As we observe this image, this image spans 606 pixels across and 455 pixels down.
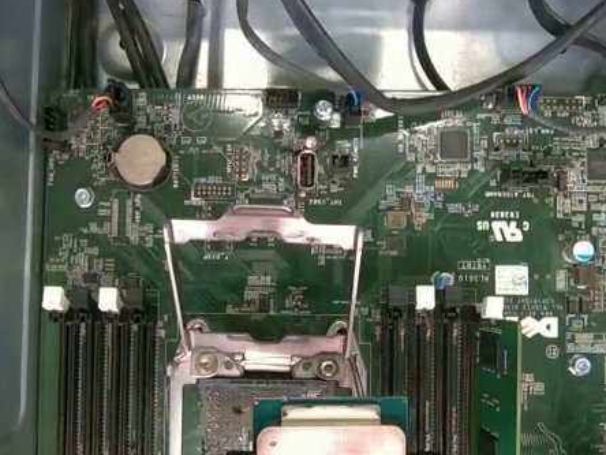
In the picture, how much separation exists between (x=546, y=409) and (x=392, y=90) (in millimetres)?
138

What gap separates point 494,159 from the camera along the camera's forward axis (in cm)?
21.5

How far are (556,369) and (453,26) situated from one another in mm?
147

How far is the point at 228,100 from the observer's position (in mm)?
219

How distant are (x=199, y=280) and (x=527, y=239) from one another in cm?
12.9

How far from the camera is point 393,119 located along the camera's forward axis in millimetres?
218

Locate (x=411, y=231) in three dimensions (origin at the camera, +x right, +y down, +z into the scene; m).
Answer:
(0.042, 0.002, 0.213)

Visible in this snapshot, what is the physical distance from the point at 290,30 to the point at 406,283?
11.8 cm

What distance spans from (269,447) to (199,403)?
61 millimetres

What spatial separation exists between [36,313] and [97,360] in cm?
3.1

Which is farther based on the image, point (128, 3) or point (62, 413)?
point (128, 3)

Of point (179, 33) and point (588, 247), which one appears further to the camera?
point (179, 33)

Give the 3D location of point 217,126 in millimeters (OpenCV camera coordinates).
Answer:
(-34, -40, 218)

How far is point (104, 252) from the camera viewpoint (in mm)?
213

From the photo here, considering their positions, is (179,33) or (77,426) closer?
(77,426)

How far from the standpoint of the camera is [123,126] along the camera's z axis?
21.9 centimetres

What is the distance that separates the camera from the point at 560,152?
0.21 m

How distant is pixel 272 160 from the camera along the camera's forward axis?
0.22 m

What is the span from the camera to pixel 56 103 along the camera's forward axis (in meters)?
0.22

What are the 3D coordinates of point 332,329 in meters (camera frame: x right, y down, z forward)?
(0.011, 0.040, 0.207)

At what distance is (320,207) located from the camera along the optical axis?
214 millimetres
